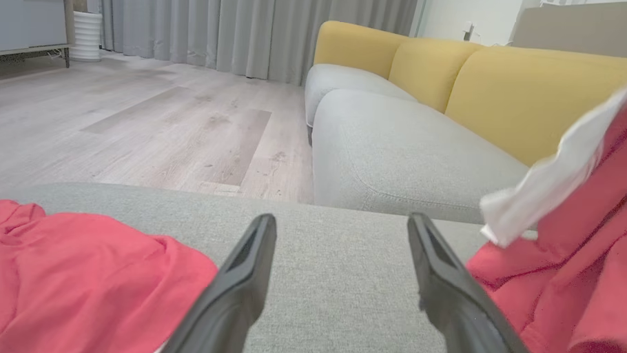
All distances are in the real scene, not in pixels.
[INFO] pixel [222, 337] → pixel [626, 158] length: 0.2 m
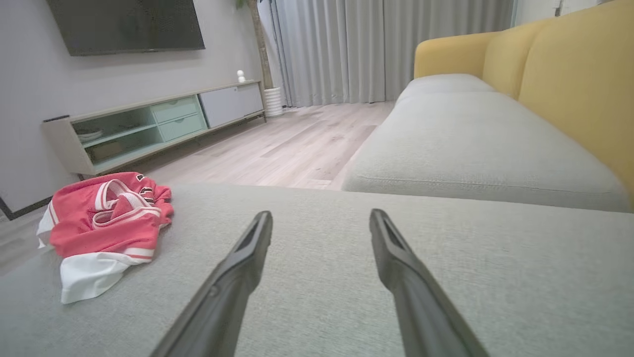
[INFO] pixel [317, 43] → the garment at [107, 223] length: 3.9 m
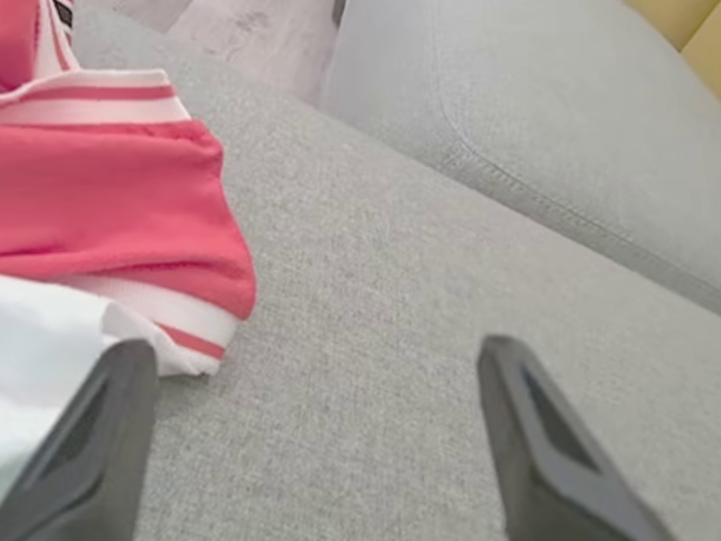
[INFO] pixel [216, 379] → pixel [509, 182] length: 0.4 m
